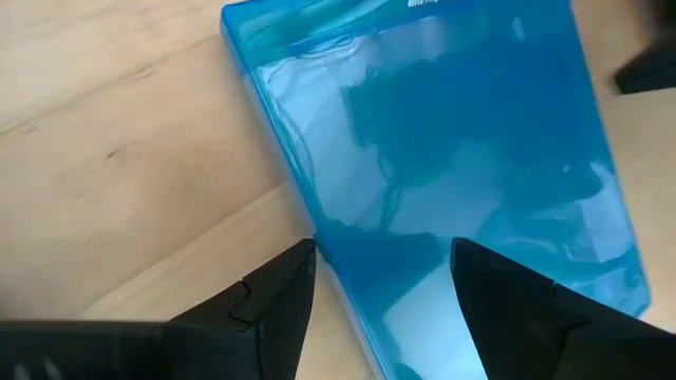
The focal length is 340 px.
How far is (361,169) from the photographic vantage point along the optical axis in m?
0.111

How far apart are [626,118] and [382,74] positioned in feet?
0.476

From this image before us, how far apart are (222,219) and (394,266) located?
0.189 ft

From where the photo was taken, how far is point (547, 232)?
14.3 centimetres

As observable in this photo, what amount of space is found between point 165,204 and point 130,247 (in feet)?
0.047

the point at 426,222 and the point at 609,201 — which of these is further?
the point at 609,201

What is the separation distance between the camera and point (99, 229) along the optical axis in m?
0.088

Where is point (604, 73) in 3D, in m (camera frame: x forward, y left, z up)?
(0.167, -0.130, 0.060)

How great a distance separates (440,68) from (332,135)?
50mm

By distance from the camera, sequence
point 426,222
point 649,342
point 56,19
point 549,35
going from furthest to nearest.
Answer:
1. point 549,35
2. point 426,222
3. point 56,19
4. point 649,342

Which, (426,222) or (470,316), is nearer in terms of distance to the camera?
(470,316)

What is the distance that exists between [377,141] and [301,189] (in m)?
0.030

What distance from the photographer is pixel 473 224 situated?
5.05 inches

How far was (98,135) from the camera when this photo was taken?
0.291 feet

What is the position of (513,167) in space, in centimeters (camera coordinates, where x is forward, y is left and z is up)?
(13.6, -6.9, 1.1)

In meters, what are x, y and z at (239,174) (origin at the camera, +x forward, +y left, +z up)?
(0.102, 0.030, 0.006)

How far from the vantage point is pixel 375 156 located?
0.113 metres

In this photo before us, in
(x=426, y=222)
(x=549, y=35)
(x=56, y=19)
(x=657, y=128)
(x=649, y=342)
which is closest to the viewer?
(x=649, y=342)

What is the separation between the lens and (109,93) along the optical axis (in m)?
0.090

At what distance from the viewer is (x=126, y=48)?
0.299ft

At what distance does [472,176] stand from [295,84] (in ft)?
0.239

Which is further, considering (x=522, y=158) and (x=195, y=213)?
(x=522, y=158)

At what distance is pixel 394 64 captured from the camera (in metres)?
0.115
